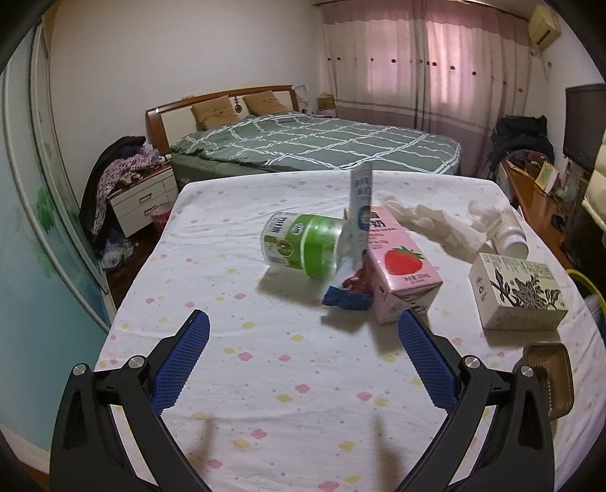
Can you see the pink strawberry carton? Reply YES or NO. YES.
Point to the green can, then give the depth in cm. [299, 242], 19.6 cm
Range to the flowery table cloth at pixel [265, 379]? Roughly 14.6 cm.
